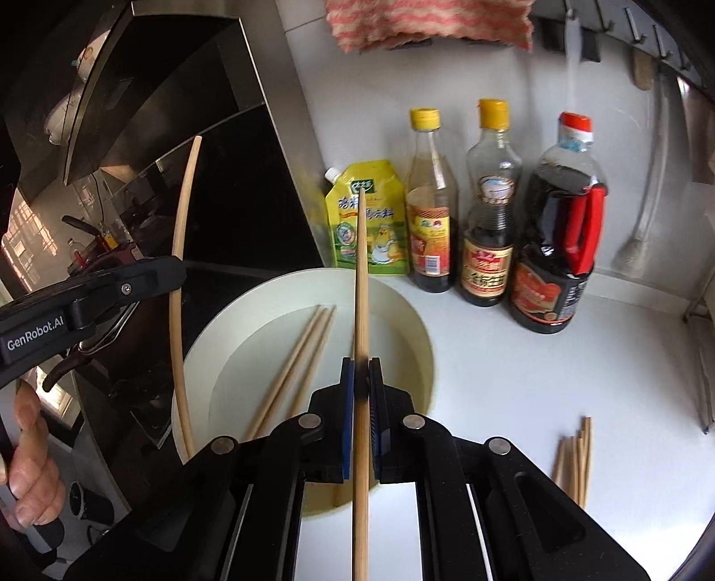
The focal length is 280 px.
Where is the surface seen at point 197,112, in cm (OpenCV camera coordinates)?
(-24.6, -29.2, 28.6)

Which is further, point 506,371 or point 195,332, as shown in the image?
point 195,332

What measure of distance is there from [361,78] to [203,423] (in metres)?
0.472

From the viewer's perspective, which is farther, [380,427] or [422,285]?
[422,285]

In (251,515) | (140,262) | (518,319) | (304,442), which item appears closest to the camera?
(251,515)

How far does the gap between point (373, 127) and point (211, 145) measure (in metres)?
0.246

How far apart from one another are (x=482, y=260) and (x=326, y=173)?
255 mm

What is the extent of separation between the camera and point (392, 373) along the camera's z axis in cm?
28.8

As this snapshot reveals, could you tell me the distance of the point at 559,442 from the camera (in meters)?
0.205

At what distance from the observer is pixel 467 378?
0.288m

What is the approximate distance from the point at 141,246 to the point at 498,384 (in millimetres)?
1284

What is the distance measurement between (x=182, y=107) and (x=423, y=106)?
1.215ft

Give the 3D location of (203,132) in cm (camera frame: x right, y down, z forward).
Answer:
(-23.9, -26.4, 31.2)

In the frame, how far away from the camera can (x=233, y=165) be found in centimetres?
34.1

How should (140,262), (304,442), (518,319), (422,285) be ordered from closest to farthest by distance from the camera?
(304,442), (140,262), (518,319), (422,285)

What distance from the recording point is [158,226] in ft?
2.810

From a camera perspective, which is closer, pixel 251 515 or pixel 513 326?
pixel 251 515

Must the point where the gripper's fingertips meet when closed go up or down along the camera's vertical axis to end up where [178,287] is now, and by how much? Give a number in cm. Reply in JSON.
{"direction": "up", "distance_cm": 4.6}

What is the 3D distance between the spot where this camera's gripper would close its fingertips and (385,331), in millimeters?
201

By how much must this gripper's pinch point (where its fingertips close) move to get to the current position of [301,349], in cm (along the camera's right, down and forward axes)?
(-7.2, 1.9, 20.1)

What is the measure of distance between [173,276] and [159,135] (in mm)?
480

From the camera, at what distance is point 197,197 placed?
43.2 centimetres

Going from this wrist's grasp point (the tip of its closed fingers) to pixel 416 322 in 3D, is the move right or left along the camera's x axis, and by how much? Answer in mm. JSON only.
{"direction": "right", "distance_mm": 56}

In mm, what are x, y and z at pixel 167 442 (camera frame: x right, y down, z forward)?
(-282, 203, 293)

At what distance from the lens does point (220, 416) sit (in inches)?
11.32

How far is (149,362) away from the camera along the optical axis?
1.019 feet

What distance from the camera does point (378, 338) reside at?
1.062ft
